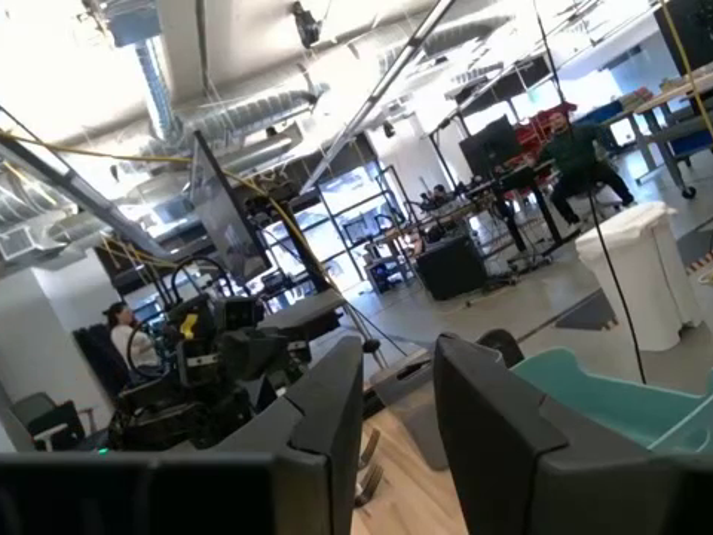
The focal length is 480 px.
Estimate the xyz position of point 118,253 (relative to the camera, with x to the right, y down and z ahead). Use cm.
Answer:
(-236.4, -13.9, 475.7)

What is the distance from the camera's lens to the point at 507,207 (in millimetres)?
4728

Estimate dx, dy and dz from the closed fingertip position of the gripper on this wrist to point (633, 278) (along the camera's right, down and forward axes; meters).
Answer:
(1.229, 0.031, 2.027)

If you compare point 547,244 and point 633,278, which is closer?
point 633,278

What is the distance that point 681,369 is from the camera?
1.963 m

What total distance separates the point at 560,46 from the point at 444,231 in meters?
2.199

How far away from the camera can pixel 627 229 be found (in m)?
2.080

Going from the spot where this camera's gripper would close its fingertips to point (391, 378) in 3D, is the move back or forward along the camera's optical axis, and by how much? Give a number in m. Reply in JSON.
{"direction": "forward", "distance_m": 0.606}

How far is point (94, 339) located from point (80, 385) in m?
0.443

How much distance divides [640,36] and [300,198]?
143.93 inches

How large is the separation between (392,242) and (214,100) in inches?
90.95

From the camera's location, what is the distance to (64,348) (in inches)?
177.91

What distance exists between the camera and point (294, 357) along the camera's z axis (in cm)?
67.1

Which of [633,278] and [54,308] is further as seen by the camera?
[54,308]

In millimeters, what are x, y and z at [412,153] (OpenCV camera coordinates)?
(612, -1245, 5287)

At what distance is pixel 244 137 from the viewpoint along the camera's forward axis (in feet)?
16.106

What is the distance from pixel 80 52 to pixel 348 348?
143.61 inches

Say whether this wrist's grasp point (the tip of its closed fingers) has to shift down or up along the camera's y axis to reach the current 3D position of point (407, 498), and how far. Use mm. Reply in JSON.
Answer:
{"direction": "down", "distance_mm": 229}

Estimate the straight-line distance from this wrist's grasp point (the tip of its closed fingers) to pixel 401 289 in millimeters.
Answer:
5369

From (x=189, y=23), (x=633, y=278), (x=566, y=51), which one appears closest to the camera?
(x=633, y=278)

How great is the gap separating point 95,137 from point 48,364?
2173 millimetres

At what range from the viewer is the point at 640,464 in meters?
0.043

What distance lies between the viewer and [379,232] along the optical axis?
210.54 inches

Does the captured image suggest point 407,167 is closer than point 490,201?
No

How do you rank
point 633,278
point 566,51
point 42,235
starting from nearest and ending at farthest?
point 633,278 → point 42,235 → point 566,51

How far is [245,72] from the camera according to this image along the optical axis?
4238 millimetres

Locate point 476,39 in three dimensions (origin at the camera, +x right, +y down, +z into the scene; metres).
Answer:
(1.204, -2.291, 4.822)
